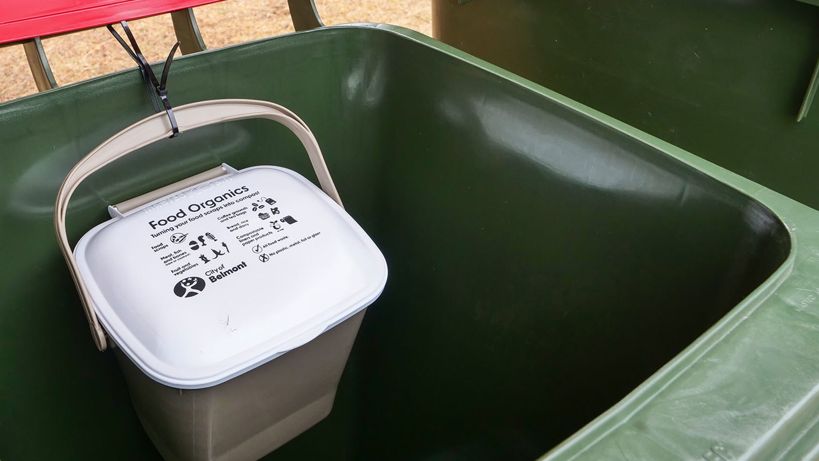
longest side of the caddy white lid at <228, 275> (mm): 203
